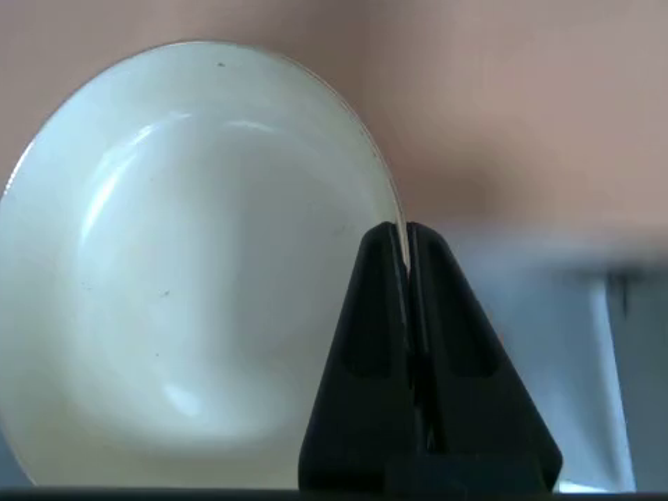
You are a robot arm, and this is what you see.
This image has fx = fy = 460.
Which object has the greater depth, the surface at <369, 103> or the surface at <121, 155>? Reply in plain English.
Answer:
The surface at <369, 103>.
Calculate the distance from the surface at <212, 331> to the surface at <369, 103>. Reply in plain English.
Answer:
My estimate is 0.128 m.
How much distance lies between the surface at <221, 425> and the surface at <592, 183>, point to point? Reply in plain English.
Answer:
About 0.171 m, straight-line.
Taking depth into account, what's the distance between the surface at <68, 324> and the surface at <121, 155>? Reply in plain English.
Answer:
approx 0.063 m
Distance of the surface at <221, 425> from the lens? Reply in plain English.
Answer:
Depth: 0.160 m.
